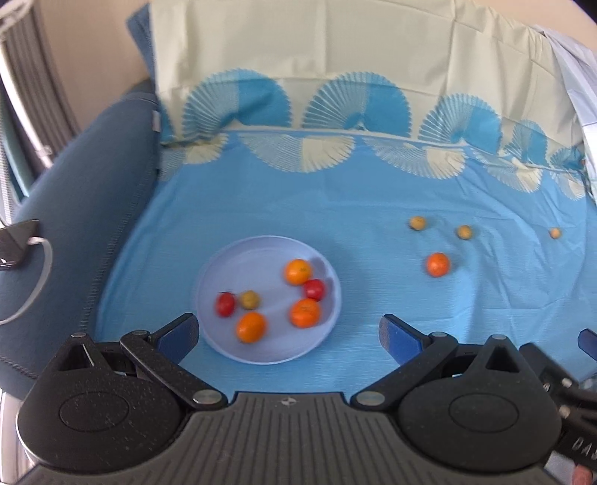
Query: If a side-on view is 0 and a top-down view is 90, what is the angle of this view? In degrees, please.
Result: 53
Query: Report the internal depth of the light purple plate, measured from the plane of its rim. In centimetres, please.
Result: 1.9
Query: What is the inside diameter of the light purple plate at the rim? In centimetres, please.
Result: 18.5
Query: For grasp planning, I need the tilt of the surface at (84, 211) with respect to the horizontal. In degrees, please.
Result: 63
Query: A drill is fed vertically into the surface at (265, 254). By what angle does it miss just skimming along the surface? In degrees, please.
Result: 76
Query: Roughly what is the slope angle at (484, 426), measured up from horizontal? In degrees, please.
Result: 41
